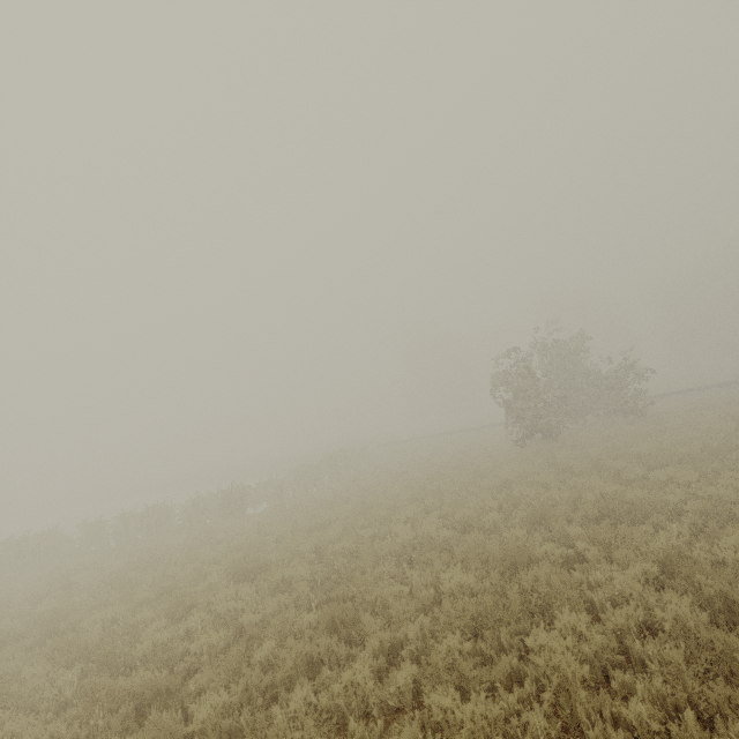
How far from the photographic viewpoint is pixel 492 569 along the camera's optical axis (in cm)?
743

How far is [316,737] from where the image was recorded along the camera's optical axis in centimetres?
413

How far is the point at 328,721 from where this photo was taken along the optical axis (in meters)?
4.39

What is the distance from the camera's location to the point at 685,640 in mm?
4664

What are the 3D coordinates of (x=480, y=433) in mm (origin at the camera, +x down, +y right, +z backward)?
(5561, 9669, -32062)

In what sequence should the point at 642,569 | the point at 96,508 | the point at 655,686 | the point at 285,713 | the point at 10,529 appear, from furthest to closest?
the point at 96,508 > the point at 10,529 > the point at 642,569 > the point at 285,713 > the point at 655,686

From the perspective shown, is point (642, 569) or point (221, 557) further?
point (221, 557)

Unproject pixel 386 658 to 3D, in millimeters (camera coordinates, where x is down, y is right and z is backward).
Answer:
(4556, 264, -5820)

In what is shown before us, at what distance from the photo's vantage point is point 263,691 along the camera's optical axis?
5.79 meters

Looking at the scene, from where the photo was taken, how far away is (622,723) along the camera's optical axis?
12.9 feet

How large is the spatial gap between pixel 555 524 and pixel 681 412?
18.2 metres

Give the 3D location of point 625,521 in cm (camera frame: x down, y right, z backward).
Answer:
(355, 598, -864)

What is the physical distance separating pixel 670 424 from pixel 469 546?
1627 cm

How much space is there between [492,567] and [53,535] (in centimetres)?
2264

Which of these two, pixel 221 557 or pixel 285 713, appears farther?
pixel 221 557

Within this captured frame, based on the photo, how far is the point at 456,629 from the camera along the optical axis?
570 centimetres

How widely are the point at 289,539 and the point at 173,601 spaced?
385cm

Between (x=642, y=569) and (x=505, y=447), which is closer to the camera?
(x=642, y=569)

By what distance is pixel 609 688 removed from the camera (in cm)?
450

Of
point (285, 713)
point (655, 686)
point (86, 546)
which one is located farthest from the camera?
point (86, 546)

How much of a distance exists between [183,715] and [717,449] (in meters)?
15.8

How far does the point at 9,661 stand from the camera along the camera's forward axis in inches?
321
